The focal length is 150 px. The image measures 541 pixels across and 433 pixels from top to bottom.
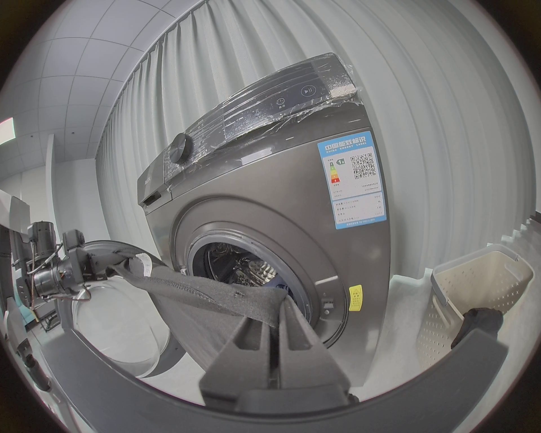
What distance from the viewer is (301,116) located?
0.155 meters

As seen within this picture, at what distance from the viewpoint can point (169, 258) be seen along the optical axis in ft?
1.237

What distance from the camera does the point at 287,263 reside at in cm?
23.1

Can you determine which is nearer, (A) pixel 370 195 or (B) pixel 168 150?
(A) pixel 370 195

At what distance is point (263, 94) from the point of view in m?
0.168

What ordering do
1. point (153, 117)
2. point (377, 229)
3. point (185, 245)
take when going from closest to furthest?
point (377, 229)
point (185, 245)
point (153, 117)

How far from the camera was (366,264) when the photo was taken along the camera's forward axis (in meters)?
0.176

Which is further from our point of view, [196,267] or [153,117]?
[153,117]

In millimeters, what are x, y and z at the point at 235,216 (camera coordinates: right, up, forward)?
(-61, -2, 247)

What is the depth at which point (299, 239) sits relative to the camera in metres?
0.211

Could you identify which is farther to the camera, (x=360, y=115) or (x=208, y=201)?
(x=208, y=201)

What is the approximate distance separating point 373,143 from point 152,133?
1.610 meters

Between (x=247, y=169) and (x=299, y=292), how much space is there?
0.217 meters

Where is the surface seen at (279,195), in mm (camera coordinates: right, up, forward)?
(12, 28, 198)

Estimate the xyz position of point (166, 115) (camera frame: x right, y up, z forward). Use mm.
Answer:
(-862, 824, 893)

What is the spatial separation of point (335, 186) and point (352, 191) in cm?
2.1

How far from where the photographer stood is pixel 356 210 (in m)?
0.166

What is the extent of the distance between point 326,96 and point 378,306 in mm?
308

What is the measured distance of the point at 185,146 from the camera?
0.724ft

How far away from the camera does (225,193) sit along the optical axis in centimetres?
23.1

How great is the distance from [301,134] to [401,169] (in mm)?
723

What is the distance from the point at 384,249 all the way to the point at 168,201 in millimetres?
421

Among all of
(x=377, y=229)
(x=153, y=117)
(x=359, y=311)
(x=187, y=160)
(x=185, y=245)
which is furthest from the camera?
(x=153, y=117)
